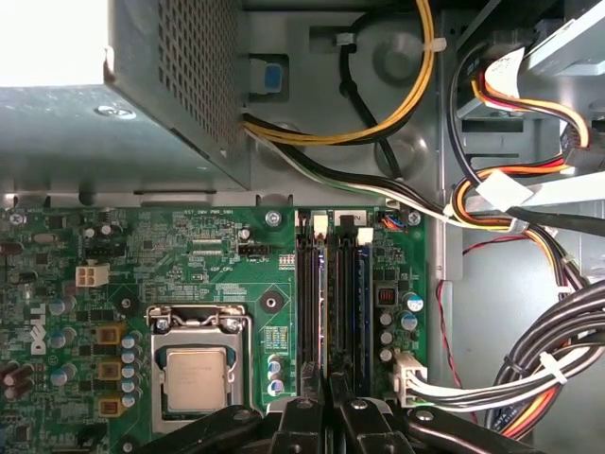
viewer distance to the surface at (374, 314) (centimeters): 18.6
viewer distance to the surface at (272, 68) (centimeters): 20.3
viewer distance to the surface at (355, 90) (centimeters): 20.3
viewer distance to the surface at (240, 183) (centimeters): 17.2
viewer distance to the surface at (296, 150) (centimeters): 18.6
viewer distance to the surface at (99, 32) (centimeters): 5.2
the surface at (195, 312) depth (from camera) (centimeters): 19.2
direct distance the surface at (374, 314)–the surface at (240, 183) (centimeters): 9.1
